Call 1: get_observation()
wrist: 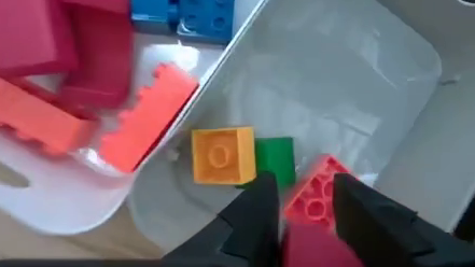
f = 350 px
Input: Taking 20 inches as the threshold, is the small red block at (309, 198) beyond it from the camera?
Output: no
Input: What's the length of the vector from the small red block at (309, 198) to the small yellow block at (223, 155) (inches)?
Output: 2.3 inches
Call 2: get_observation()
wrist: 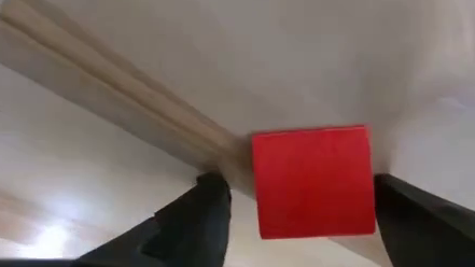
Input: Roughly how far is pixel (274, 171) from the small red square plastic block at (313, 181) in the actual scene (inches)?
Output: 0.4 inches
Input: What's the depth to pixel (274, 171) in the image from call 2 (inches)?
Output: 3.6 inches
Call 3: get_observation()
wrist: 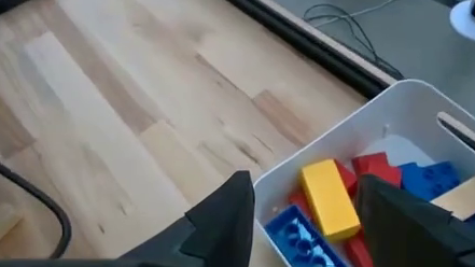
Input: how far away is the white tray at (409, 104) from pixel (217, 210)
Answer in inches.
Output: 11.7 inches
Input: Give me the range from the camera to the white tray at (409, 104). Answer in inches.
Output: 12.5 inches
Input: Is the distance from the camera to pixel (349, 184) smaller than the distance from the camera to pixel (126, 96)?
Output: yes
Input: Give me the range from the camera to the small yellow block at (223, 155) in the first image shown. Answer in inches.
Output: 8.1 inches
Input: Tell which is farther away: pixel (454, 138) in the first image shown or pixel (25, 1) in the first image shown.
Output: pixel (454, 138) in the first image shown
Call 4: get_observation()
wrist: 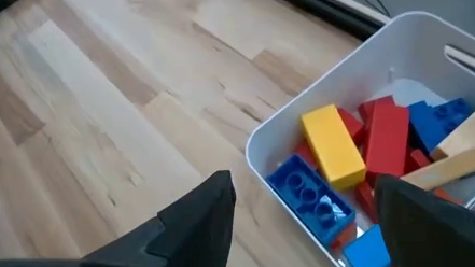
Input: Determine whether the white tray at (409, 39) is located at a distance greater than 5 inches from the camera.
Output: yes
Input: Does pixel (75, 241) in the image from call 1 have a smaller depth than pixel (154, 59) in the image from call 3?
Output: yes
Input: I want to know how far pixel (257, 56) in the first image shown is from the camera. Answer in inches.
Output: 8.9 inches
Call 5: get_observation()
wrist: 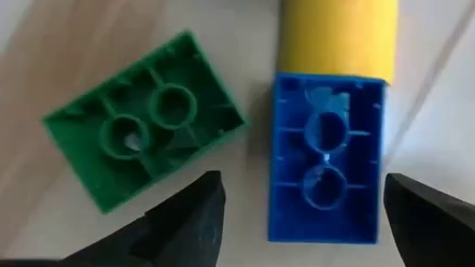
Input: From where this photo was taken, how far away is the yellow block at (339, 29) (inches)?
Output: 3.8 inches
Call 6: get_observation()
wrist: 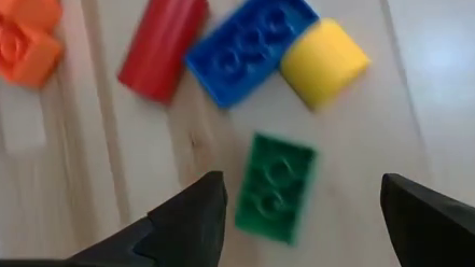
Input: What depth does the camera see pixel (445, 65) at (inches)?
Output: 6.3 inches
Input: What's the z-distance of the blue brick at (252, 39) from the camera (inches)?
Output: 6.7 inches
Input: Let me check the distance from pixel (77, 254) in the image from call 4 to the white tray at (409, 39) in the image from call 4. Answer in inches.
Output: 14.4 inches
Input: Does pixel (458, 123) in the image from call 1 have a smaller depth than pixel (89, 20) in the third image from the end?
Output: yes
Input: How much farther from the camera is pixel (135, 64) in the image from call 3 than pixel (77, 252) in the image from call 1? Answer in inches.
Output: 10.1 inches
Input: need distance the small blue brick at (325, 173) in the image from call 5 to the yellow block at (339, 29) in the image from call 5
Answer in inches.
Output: 1.6 inches
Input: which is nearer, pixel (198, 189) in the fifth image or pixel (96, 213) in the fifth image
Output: pixel (198, 189) in the fifth image
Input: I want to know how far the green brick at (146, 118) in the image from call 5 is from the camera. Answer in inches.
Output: 4.2 inches
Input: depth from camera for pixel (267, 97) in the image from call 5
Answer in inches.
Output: 4.7 inches
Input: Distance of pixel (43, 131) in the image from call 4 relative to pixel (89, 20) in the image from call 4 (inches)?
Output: 7.3 inches
